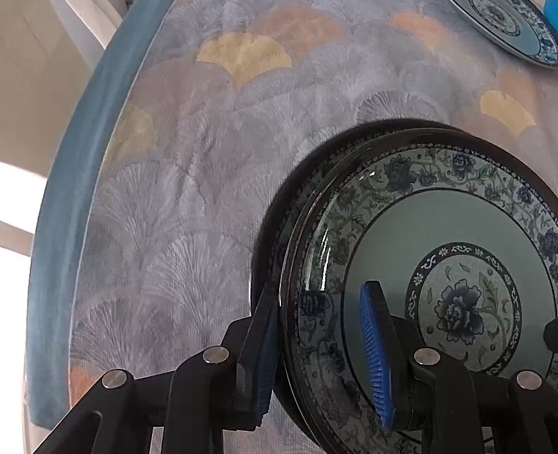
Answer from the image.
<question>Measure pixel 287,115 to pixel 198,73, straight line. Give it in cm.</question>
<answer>about 6 cm</answer>
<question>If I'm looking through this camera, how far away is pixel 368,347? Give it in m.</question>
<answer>about 0.10 m</answer>
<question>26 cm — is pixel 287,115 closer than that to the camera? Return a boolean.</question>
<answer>true</answer>
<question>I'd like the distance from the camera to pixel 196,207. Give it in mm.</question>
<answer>about 153 mm</answer>
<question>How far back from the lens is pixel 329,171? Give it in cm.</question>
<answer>about 14 cm</answer>
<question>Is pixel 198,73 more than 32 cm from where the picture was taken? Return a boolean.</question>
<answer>false</answer>
